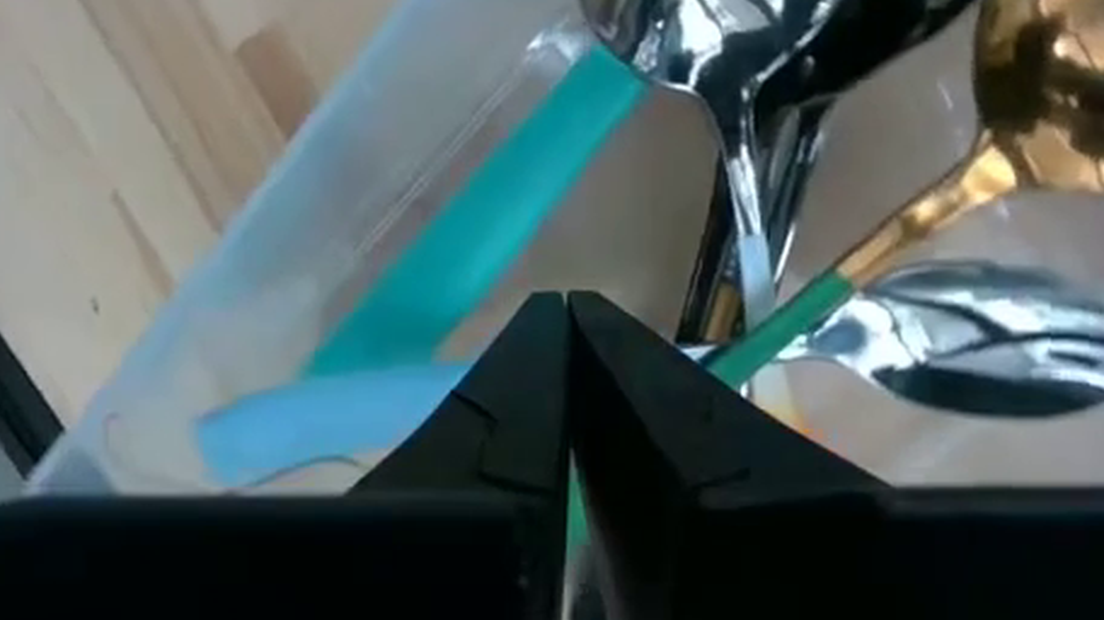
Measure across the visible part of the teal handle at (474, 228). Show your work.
Actual size ≈ 1.5 cm
Endpoints: (448, 204), (512, 263)
Size in the image = √((512 - 448)² + (263 - 204)²) = 87 px
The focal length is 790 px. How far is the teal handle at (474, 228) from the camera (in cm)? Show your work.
Depth = focal length · actual size / size in the image = 790 · 1.5 / 87 = 13.6 cm
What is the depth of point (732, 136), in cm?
11.6
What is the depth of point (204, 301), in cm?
19.1
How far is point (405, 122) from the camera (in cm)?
17.2
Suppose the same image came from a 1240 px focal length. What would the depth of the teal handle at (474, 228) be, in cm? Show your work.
Depth = focal length · actual size / size in the image = 1240 · 1.5 / 87 = 21.4 cm
